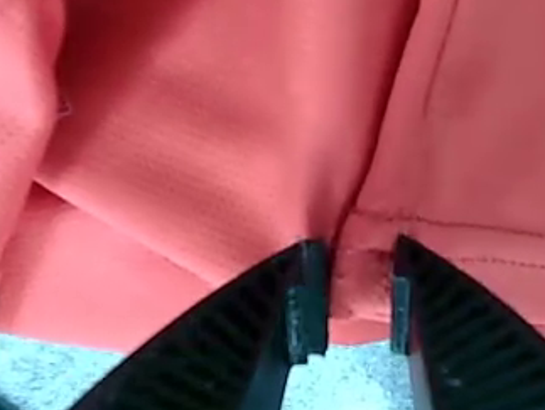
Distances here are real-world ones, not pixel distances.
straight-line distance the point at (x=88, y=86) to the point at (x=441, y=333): 8.0 cm
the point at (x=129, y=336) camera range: 18.1 cm
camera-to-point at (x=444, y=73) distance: 14.3 cm
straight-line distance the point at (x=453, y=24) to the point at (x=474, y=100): 1.7 cm
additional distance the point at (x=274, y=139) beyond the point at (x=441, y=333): 4.3 cm
